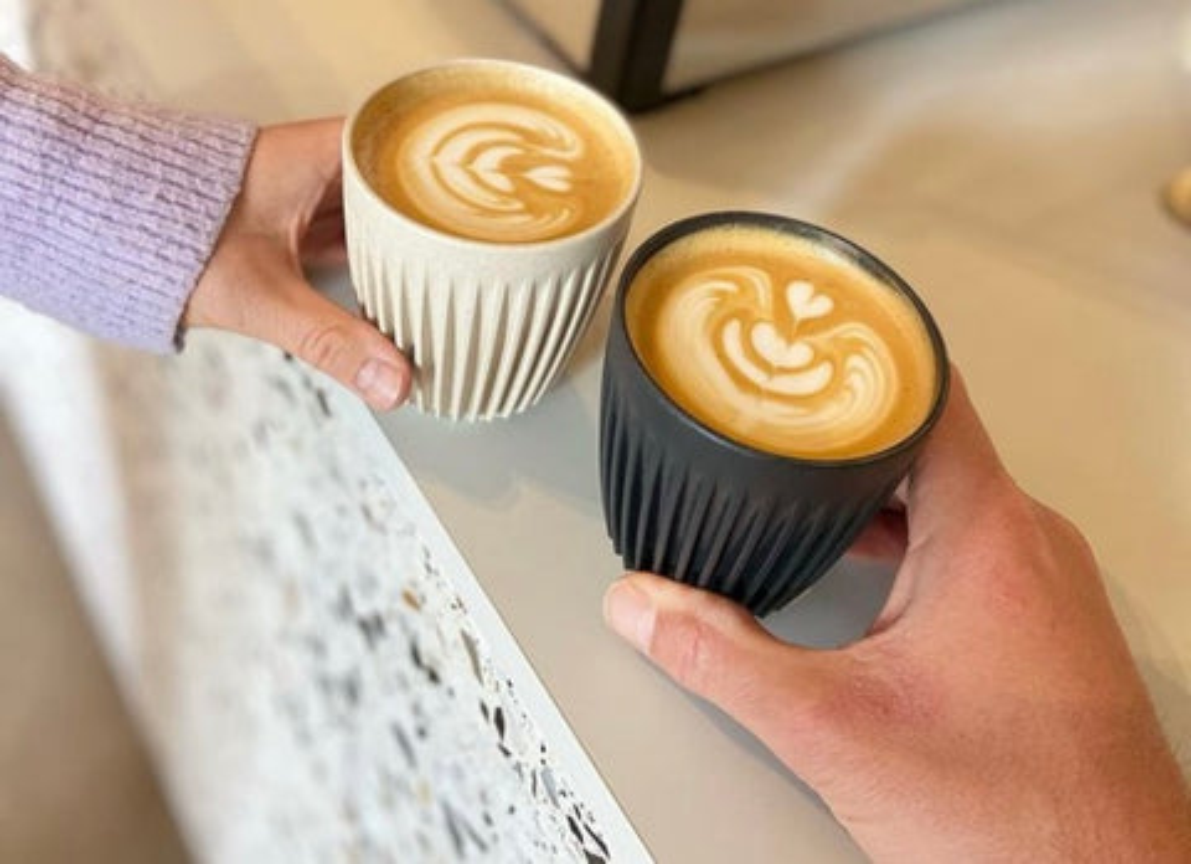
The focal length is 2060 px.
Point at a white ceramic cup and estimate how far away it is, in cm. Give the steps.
Pixel: (482, 284)
Edge pixels: (437, 415), (549, 73)
Size in the image = √((549 − 437)² + (415 − 73)²) = 360 px
True size ≈ 9.6 cm
Depth = focal length × true size / size in the image = 2060 × 9.6 / 360 = 54.9 cm
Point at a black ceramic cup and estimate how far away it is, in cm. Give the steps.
Pixel: (730, 480)
Edge pixels: (725, 594), (765, 217)
Size in the image = √((765 − 725)² + (594 − 217)²) = 379 px
True size ≈ 9.5 cm
Depth = focal length × true size / size in the image = 2060 × 9.5 / 379 = 51.6 cm
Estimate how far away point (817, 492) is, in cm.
50.2
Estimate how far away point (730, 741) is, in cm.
55.2
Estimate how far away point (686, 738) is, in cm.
55.1
